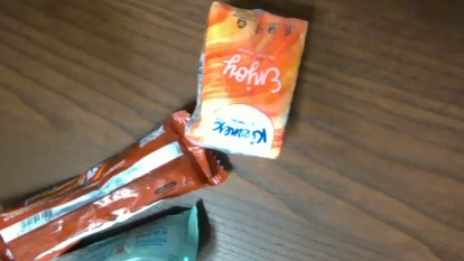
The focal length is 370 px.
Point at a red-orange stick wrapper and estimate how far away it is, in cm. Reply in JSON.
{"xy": [165, 167], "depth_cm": 21.7}
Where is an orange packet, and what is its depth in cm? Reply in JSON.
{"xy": [250, 61], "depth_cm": 18.4}
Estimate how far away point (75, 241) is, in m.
0.24
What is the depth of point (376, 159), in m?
0.21
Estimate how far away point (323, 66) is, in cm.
20.8
